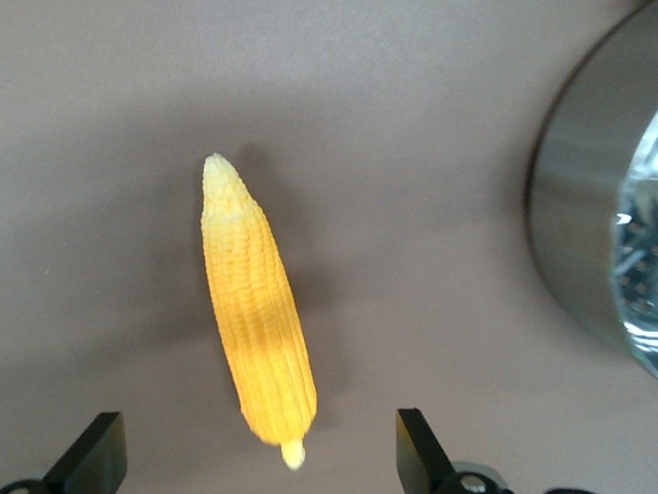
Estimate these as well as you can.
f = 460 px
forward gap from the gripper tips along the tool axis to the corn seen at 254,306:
10.2 cm.
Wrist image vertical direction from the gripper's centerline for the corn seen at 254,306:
Up.
